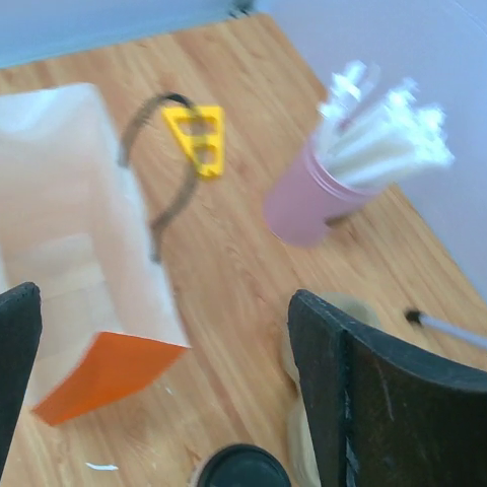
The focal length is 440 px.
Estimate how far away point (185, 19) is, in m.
0.809
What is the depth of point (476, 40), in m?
0.548
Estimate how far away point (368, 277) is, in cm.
63.1
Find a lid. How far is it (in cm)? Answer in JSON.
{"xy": [244, 466], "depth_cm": 38.2}
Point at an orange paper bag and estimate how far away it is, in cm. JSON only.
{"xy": [70, 244], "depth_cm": 55.7}
